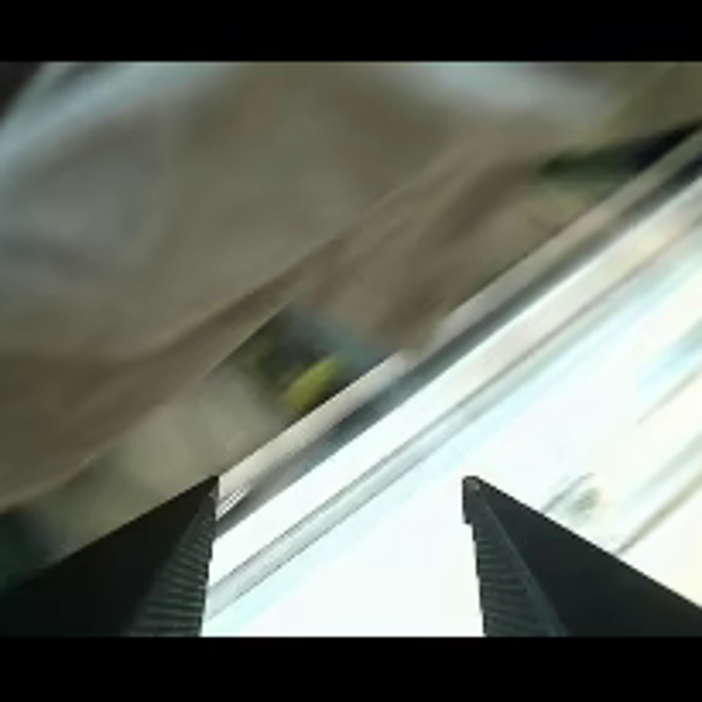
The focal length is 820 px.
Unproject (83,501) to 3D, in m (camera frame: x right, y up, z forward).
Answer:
(-0.098, -0.056, 0.301)

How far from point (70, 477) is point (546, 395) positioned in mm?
259

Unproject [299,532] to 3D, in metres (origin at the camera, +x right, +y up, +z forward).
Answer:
(-0.024, -0.087, 0.391)

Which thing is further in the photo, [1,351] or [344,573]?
[344,573]

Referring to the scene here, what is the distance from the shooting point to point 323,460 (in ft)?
1.211

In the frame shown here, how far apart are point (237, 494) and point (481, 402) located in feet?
0.447

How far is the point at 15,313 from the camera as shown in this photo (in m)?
0.238

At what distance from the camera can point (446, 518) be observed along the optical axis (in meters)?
0.459

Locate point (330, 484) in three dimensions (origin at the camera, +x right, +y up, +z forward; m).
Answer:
(-0.010, -0.062, 0.383)

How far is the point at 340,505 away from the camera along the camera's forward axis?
0.397 m

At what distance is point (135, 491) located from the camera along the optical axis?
1.026 feet

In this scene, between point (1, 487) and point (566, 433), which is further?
point (566, 433)

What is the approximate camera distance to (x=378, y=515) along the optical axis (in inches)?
16.53

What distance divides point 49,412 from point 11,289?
0.163 ft

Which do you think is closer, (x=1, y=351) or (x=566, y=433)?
(x=1, y=351)

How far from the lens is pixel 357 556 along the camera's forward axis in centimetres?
43.1

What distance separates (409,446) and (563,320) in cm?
10.2

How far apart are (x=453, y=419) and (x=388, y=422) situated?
0.044 m

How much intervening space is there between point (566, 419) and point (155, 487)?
252 mm

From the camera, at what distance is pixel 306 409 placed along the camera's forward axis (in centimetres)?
34.3

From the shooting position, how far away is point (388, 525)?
1.412 feet
